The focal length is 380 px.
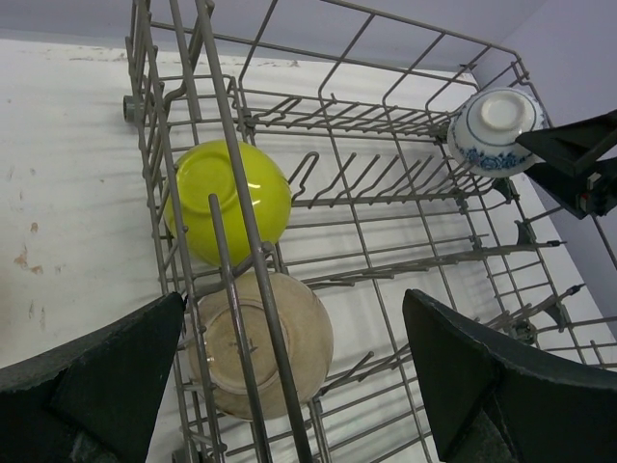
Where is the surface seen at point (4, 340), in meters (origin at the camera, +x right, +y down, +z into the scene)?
(-0.234, 0.080, 0.280)

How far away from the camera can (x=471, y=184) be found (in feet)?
1.782

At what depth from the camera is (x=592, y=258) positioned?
2.327ft

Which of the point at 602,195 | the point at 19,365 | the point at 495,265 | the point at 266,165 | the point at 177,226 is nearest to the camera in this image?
the point at 19,365

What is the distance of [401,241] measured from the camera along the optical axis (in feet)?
1.560

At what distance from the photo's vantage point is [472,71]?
33.11 inches

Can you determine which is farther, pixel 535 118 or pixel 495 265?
pixel 495 265

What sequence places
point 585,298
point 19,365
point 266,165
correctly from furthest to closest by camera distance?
point 585,298, point 266,165, point 19,365

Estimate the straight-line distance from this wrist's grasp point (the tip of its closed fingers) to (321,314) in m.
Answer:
0.140

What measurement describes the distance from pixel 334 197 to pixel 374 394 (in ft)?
0.735

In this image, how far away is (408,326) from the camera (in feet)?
0.468

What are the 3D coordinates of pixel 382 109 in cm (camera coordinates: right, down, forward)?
(10.1, -18.7, 56.1)

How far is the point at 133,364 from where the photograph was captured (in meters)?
0.105

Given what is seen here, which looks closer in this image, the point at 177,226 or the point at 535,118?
the point at 177,226

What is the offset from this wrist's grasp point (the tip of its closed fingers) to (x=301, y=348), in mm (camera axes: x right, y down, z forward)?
(-1, 52, 104)

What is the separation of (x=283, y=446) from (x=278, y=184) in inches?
8.79

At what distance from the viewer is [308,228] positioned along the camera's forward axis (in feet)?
1.383

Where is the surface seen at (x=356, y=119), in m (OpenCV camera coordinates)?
(0.057, -0.159, 0.517)

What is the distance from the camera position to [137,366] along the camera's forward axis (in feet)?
0.352

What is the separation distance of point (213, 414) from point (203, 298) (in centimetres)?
9.7

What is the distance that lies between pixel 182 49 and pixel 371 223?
0.311 meters

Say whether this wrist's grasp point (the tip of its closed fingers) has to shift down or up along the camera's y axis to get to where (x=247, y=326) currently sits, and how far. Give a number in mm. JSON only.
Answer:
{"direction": "down", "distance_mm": 36}

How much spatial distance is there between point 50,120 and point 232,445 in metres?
0.342

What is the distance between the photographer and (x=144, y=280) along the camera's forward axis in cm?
34.0

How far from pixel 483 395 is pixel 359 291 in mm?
337

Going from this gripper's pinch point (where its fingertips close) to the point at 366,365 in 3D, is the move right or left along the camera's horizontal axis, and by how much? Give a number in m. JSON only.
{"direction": "right", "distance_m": 0.062}
